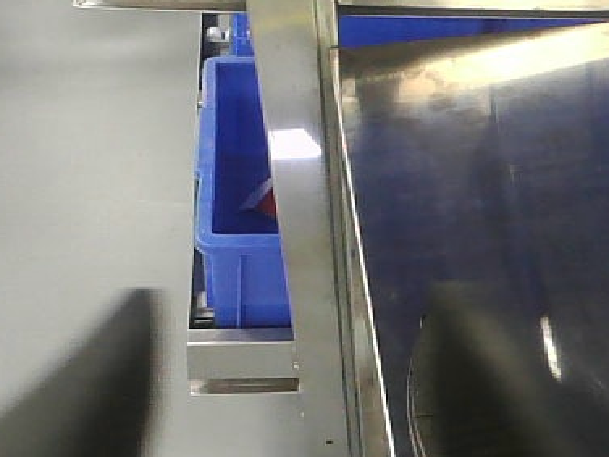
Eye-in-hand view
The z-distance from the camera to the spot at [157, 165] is 1692 mm.
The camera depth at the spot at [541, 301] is 412 mm.
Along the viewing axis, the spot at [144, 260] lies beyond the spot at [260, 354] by 568 mm.
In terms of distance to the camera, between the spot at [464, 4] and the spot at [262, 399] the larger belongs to the spot at [262, 399].
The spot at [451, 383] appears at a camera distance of 109 mm.
